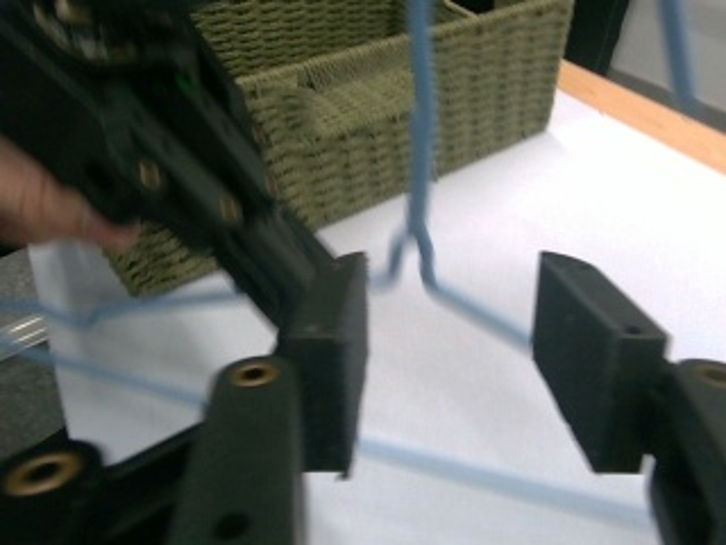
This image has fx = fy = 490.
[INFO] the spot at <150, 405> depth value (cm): 29
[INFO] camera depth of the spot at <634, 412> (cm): 7
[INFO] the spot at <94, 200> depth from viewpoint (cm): 14
